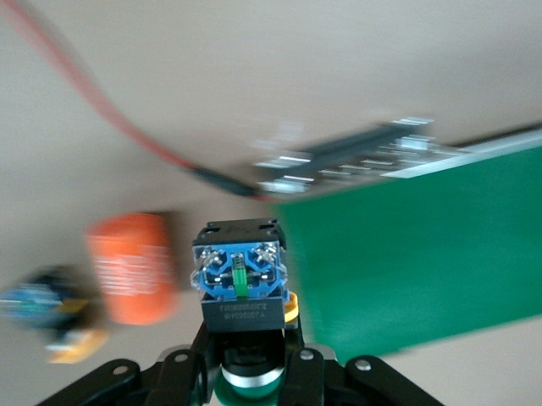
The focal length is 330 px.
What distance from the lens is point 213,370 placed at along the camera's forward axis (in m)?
0.137

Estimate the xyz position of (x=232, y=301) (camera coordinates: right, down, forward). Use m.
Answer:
(-0.016, 0.037, 0.127)

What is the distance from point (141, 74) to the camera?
240mm

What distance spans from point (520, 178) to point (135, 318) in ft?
0.996

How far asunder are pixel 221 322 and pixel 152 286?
150mm

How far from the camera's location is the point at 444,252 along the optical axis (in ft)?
0.772

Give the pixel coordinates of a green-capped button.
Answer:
(241,279)

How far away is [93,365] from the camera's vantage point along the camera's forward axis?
331 mm

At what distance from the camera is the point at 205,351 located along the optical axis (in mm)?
126

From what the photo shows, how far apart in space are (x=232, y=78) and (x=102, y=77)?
95mm

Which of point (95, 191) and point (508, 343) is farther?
point (508, 343)

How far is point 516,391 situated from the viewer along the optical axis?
15.64 inches

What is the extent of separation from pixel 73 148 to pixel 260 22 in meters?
0.172

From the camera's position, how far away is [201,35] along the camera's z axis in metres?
0.235

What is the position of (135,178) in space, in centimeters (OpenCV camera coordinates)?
(-11.3, -2.3, 26.7)

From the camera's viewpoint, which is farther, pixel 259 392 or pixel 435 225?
pixel 435 225

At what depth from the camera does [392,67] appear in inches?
10.04

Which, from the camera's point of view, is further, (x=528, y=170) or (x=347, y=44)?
(x=347, y=44)
